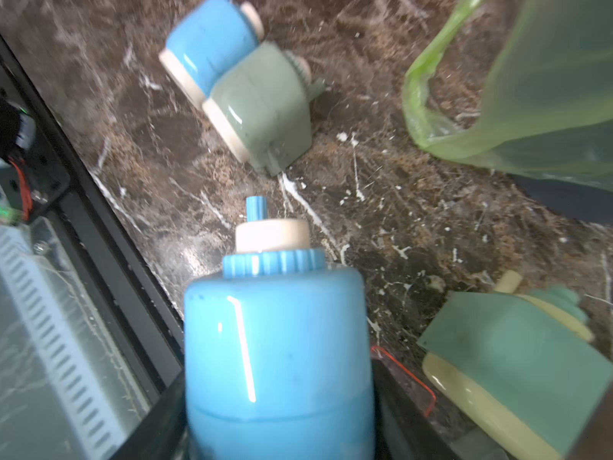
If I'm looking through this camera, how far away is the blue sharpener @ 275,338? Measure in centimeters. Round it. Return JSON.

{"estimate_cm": 6}

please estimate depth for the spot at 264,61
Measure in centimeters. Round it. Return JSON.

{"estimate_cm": 17}

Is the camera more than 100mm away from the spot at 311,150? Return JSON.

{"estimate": true}

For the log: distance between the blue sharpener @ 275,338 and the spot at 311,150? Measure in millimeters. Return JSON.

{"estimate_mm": 210}

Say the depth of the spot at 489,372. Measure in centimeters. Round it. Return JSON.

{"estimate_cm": 14}

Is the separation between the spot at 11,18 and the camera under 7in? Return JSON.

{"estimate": false}

